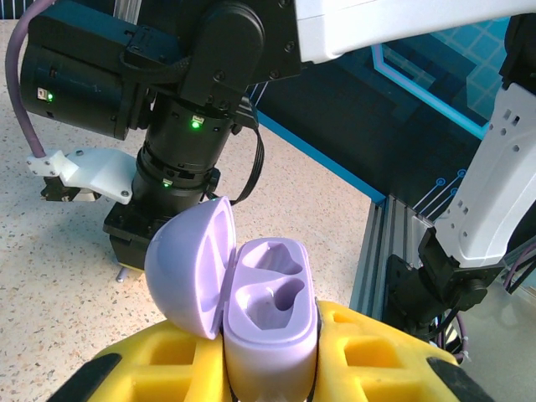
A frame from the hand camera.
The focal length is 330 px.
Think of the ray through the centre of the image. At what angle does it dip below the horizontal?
36 deg.
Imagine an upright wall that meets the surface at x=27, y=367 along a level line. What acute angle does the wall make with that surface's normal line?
0 deg.
